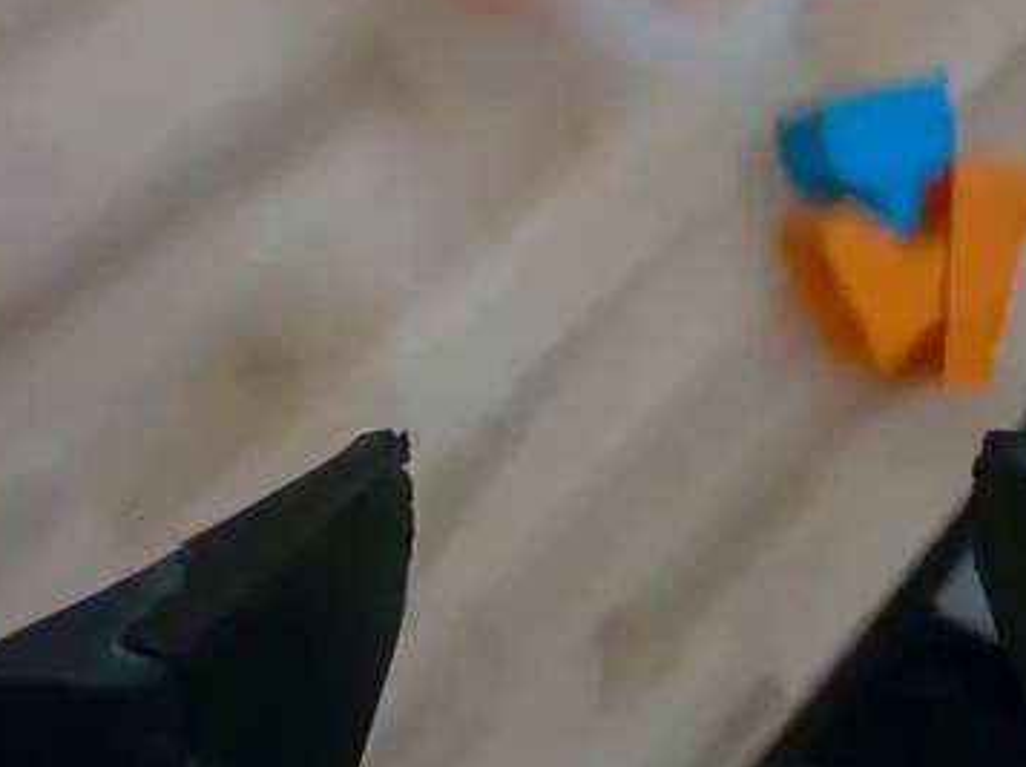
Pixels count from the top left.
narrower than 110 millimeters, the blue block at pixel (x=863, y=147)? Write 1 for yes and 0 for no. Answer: 1
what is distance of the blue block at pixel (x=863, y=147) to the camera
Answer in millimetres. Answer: 356 millimeters
